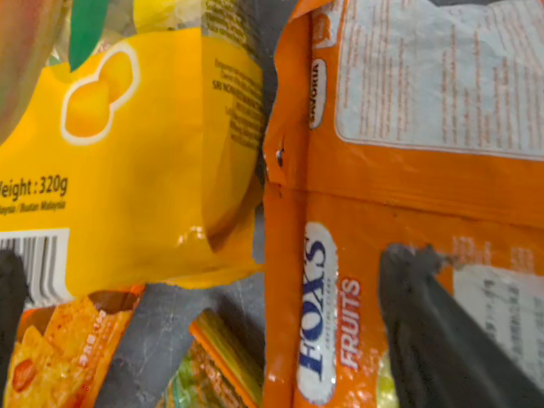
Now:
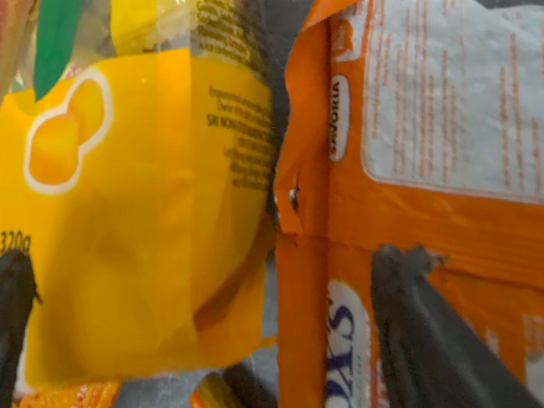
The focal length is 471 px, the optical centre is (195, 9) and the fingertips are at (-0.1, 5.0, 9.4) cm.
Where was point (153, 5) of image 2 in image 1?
out of view
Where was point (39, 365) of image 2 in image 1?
[78, 275]
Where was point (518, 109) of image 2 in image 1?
[455, 82]
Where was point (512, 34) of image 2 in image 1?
[452, 25]
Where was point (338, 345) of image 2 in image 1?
[313, 272]
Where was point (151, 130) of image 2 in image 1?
[170, 89]
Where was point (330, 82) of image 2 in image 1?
[311, 64]
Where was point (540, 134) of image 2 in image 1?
[470, 100]
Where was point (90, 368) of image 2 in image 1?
[119, 274]
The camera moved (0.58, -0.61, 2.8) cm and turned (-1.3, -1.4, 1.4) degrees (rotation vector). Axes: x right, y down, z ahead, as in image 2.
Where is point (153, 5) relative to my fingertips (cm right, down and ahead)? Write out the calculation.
Match in image 1: out of view, so can't triangulate
Estimated depth ≈ 11.0 cm
Right of the camera = (x − centre x) × depth / focal length = (153 − 195) × 11.0 / 471 = -1.0 cm
Down from the camera = (y − centre y) × depth / focal length = (5 − 9) × 11.0 / 471 = -0.1 cm
From the fingertips = (right, down, depth) − fingertips = (-1.0, -0.1, 11.0) − (-0.1, 5.0, 9.4) = (-0.9, -5.1, 1.6) cm
If I closed now, would that point be between the fingertips? no
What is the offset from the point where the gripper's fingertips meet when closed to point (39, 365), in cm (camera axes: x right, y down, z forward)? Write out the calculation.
Match in image 1: (78, 275)
Lens distortion: small
With the camera's turn undone = (78, 275) rotated by (1.3, 1.4, -1.4) degrees = (98, 262)
Parallax in y = 262 − 365 = -103 px
Pixels from centre = 262 − 9 = 253 px
Depth = (focal length × move down − pixels from centre × move ahead) / parallax = (471 × (-0.61) − 253 × 2.8) / (-103) = (-287.31 − 708.4) / (-103) = -995.71 / (-103) = 9.7 cm
Right of the camera ≈ -3.2 cm
Down from the camera ≈ 6.9 cm
From the fingertips = (right, down, depth) − fingertips = (-3.2, 6.9, 9.7) − (-0.1, 5.0, 9.4) = (-3.1, 1.9, 0.3) cm
If I closed now, would that point be between the fingertips? maybe
